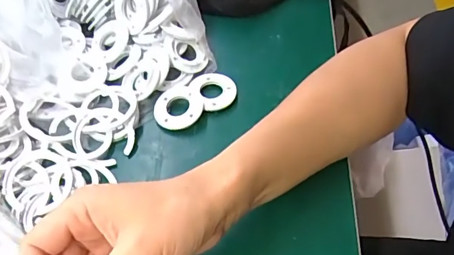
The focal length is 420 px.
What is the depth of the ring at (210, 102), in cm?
39.3
